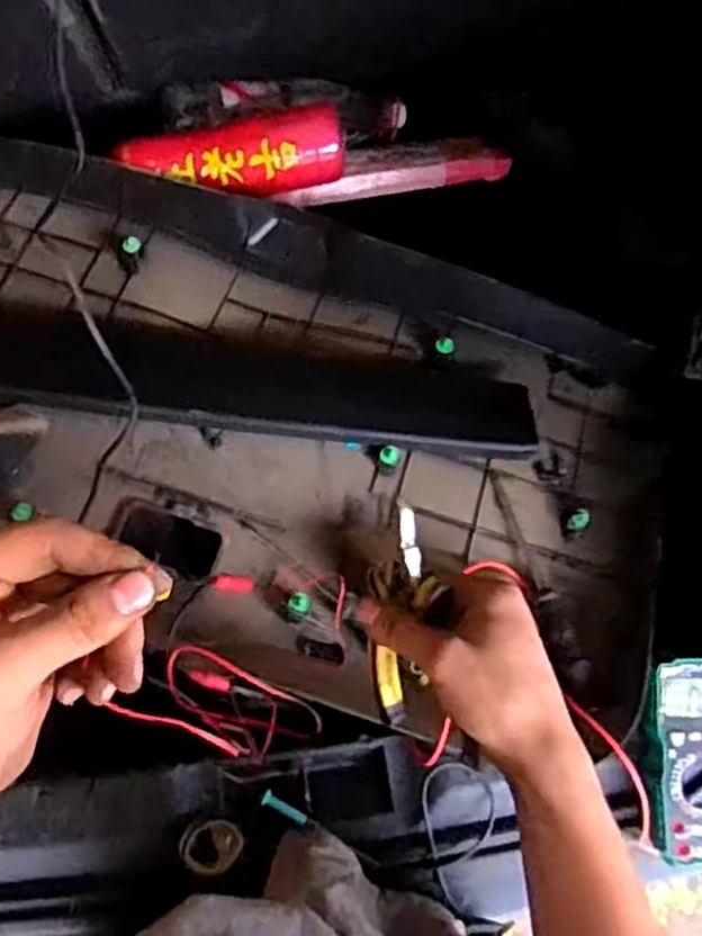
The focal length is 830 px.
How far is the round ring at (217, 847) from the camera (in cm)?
70.1
